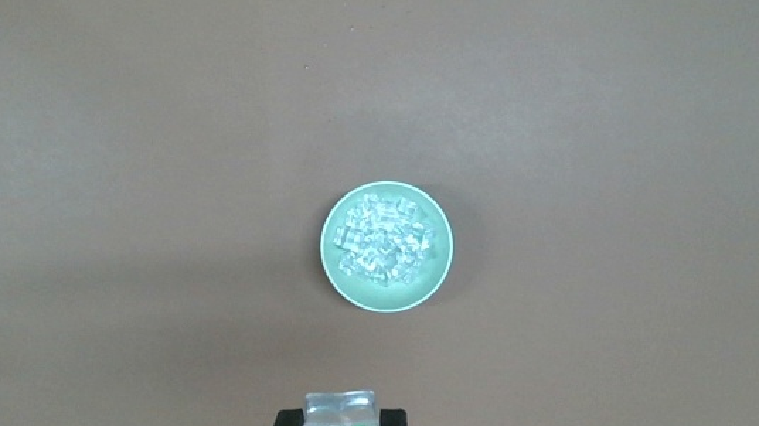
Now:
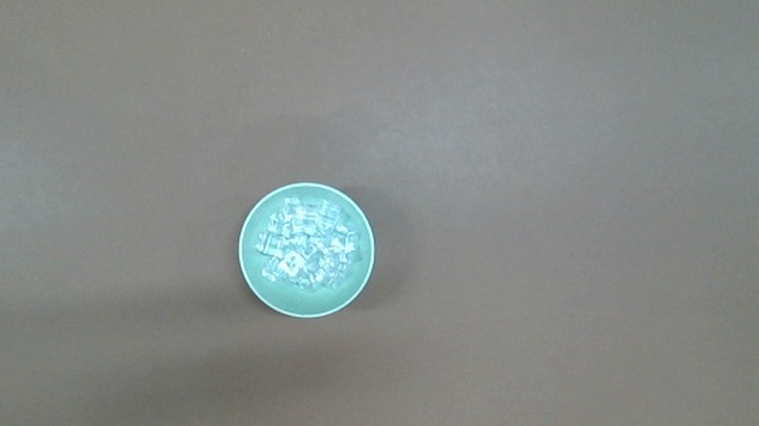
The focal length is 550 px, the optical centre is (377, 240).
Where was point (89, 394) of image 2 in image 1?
[166, 376]
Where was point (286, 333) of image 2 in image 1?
[358, 325]
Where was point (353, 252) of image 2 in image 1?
[427, 249]
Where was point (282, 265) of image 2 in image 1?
[359, 259]
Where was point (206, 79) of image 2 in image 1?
[288, 74]
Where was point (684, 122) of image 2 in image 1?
out of view
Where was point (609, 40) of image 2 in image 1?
[690, 46]
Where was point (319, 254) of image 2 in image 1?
[396, 250]
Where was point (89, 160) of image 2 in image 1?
[172, 150]
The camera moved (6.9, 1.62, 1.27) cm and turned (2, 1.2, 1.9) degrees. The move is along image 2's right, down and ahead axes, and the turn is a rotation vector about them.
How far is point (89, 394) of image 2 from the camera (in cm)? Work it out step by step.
In image 1: (166, 376)
Lens distortion: small
With the camera's turn undone = (166, 376) rotated by (-2, -1.2, -1.9) degrees = (156, 405)
Parallax in x = 156 − 89 = 67 px
Pixels from centre = 156 − 377 = -221 px
Depth = (focal length × move right − pixels from centre × move ahead) ÷ parallax = (550 × 6.9 − (-221) × 1.27) ÷ 67 = (3795 − (-280.67)) ÷ 67 = 4075.67 ÷ 67 = 60.8 cm
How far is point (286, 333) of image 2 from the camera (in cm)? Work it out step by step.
In image 1: (358, 325)
Lens distortion: small
With the camera's turn undone = (358, 325) rotated by (-2, -1.2, -1.9) degrees = (349, 346)
Parallax in x = 349 − 286 = 63 px
Pixels from centre = 349 − 377 = -28 px
Depth = (focal length × move right − pixels from centre × move ahead) ÷ parallax = (550 × 6.9 − (-28) × 1.27) ÷ 63 = (3795 − (-35.56)) ÷ 63 = 3830.56 ÷ 63 = 60.8 cm
